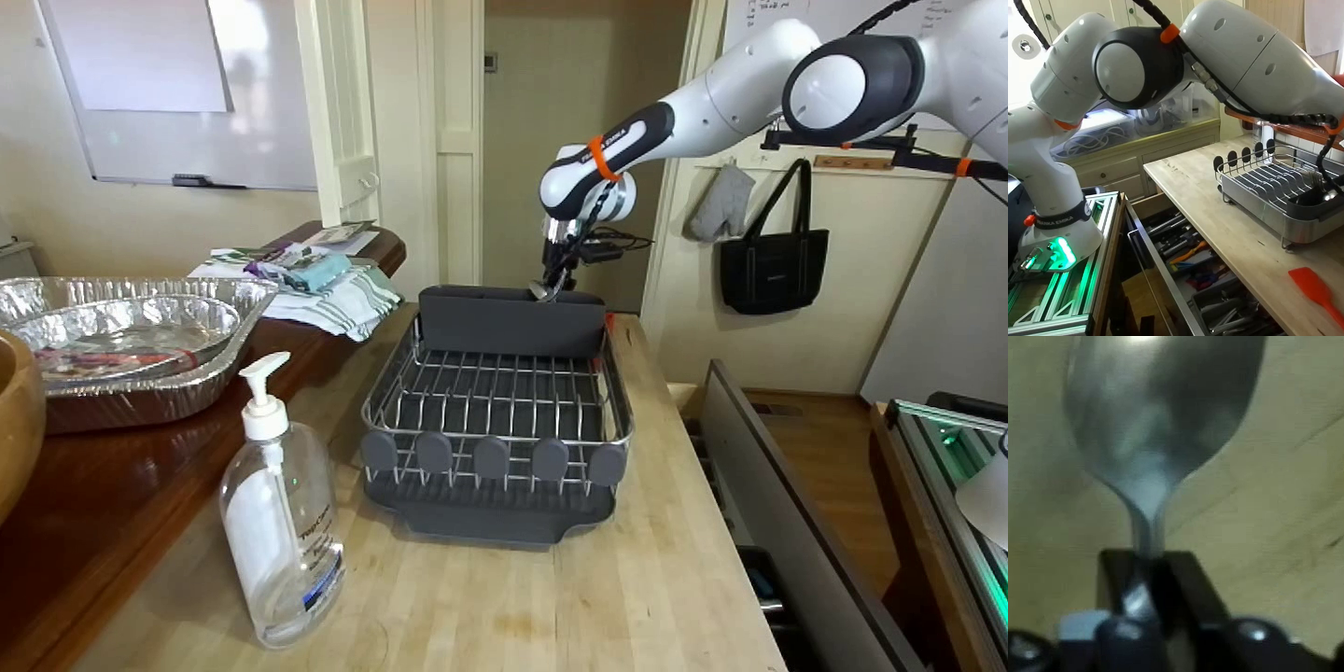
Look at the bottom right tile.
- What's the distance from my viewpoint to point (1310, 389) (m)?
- approx. 0.190 m
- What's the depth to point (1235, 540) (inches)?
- approx. 7.8 in
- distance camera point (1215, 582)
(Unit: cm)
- approx. 20.0 cm
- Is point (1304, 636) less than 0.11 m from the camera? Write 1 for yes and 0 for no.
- 0
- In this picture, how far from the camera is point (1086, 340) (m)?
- approx. 0.150 m
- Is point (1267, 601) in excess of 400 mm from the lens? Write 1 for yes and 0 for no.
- 0
